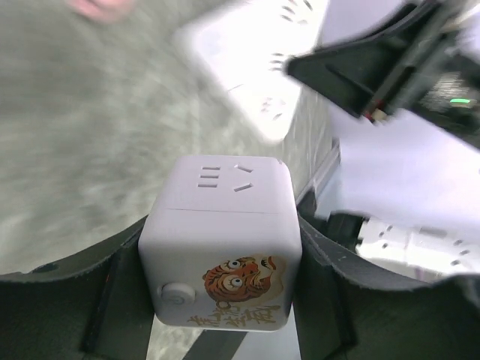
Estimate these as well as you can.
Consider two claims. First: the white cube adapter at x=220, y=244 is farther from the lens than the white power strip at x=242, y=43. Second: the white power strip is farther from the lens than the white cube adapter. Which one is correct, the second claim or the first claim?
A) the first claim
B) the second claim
B
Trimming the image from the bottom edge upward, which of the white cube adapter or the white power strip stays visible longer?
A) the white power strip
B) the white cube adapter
A
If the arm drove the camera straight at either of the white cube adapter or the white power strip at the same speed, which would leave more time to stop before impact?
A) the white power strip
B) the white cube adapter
A
